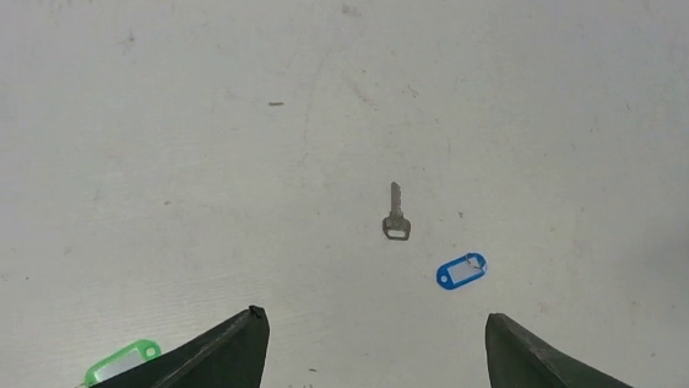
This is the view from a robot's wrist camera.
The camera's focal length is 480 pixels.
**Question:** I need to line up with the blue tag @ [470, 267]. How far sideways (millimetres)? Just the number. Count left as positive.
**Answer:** -71

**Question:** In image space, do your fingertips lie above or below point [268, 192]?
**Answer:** below

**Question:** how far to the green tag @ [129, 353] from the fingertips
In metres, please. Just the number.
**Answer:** 0.248

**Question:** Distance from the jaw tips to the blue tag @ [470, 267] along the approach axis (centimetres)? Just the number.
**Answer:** 18.1

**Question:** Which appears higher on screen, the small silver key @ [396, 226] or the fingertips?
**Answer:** the small silver key @ [396, 226]

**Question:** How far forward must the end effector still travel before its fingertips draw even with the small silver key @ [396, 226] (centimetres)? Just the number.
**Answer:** 20.0

